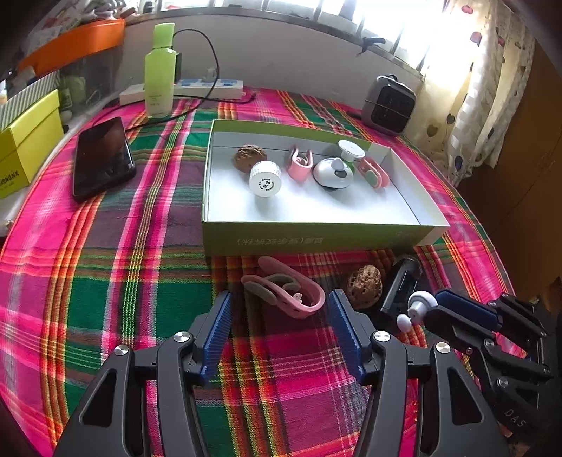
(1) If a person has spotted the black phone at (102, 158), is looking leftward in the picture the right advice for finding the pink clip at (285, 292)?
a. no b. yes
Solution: a
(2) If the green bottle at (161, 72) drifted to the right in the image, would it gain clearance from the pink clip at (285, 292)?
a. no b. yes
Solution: a
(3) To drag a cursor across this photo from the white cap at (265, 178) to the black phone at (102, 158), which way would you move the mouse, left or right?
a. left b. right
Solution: a
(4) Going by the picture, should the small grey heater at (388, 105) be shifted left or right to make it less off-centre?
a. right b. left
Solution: b
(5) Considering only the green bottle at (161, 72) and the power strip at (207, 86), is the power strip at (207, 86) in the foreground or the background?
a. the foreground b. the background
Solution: b
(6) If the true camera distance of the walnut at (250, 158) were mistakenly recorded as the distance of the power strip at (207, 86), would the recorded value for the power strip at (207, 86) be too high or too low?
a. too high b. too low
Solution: b
